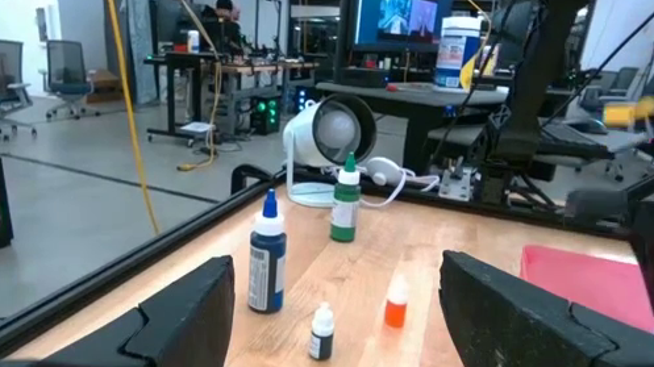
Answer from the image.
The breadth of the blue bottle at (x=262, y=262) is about 32 millimeters.
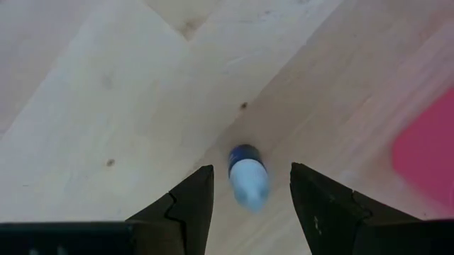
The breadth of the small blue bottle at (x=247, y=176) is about 17 millimeters.
